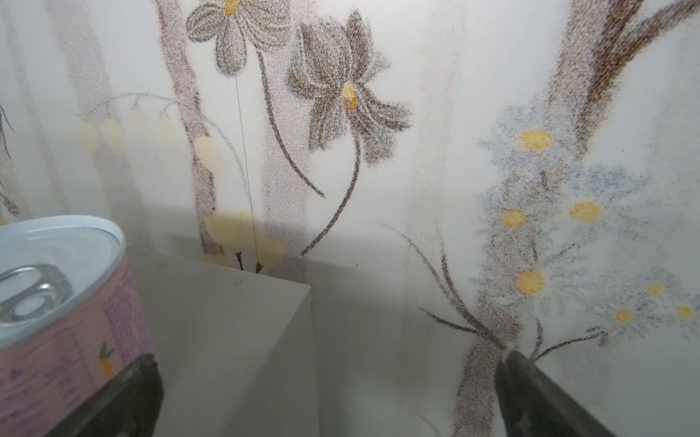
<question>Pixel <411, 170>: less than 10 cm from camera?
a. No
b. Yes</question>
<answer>a.</answer>
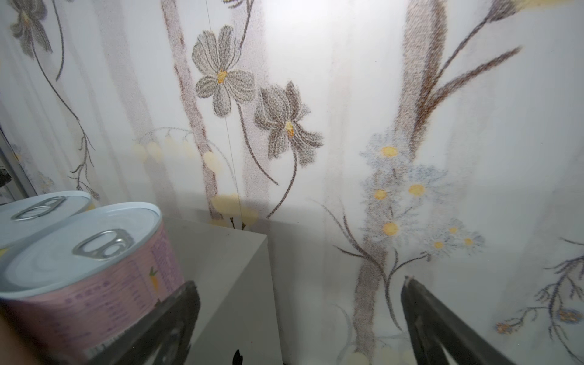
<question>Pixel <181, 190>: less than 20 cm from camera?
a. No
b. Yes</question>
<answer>a.</answer>
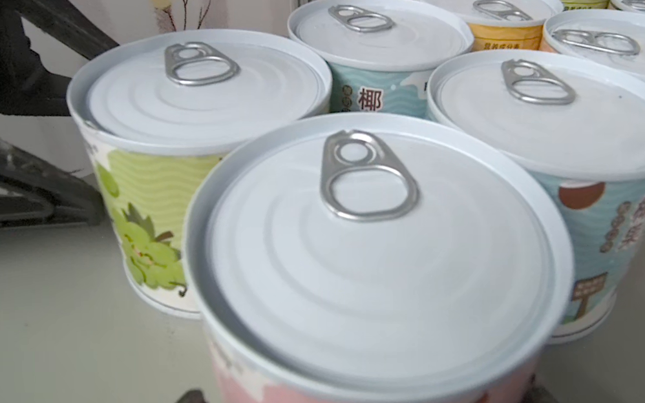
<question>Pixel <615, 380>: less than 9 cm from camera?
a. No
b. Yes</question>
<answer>a.</answer>
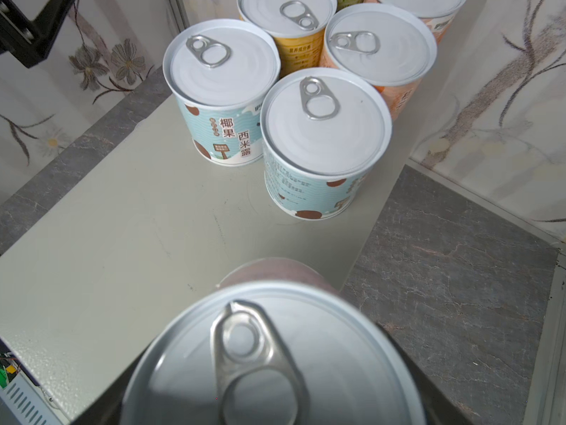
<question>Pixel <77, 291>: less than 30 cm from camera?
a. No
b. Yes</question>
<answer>b.</answer>
